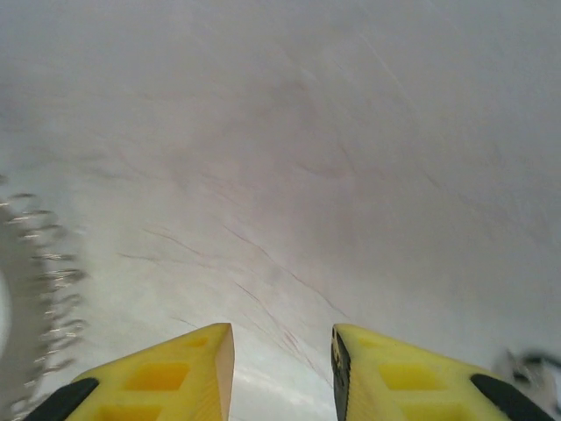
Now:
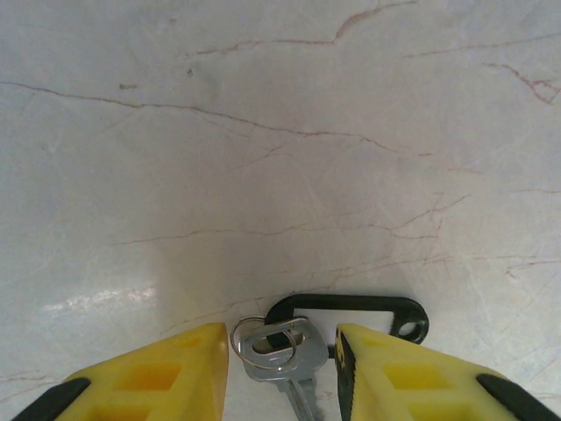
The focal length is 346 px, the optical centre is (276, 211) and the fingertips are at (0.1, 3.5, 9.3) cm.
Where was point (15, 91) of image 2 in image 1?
[461, 204]
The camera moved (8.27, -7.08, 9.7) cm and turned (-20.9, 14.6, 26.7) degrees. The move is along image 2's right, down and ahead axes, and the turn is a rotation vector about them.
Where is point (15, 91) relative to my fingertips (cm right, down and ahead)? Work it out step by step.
In image 1: (461, 204)
Lens distortion: small
Corrected for the turn = (461, 204) rotated by (20.9, -14.6, -26.7) degrees = (323, 15)
Parallax in x = 323 - 15 = 308 px
Pixels from centre = 323 - 276 = 47 px
Depth = (focal length · move right - pixels from centre · move ahead) / parallax = (346 · 8.27 - 47 · 9.7) / 308 = (2861.42 - 455.9) / 308 = 2405.52 / 308 = 7.8 cm
Right of the camera = (x - centre x) · depth / focal length = (15 - 276) · 7.8 / 346 = -5.9 cm
Down from the camera = (y - centre y) · depth / focal length = (91 - 211) · 7.8 / 346 = -2.7 cm
Offset = (right, down, depth) - fingertips = (-5.9, -2.7, 7.8) - (0.1, 3.5, 9.3) = (-6.0, -6.2, -1.5) cm
Between the fingers? no
